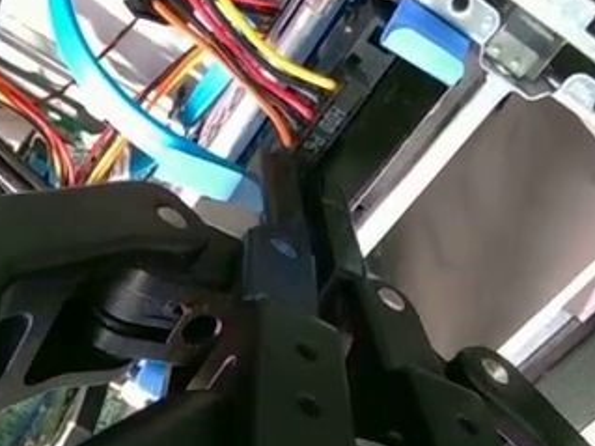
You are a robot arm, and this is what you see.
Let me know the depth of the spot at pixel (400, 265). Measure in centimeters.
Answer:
30.4 cm
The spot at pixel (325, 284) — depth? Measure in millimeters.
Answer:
129 mm
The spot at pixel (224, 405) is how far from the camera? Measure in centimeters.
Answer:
8.8 cm
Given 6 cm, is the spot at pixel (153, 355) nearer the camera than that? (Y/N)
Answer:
N
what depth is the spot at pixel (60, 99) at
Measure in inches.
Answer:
12.3 in
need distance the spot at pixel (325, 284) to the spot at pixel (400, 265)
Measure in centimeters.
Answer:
17.9 cm
